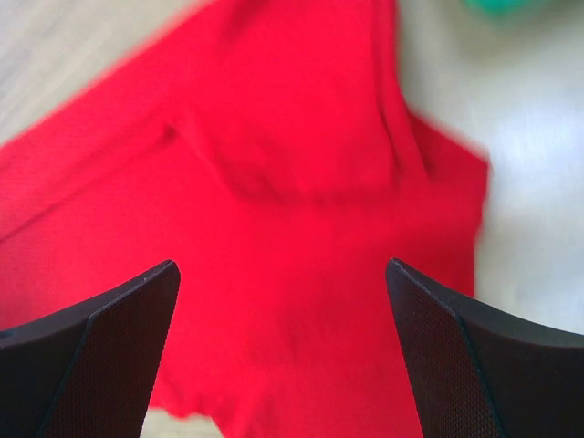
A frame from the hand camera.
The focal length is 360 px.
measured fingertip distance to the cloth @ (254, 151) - 14 centimeters
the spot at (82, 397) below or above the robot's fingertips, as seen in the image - below
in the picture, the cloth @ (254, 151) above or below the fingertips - above
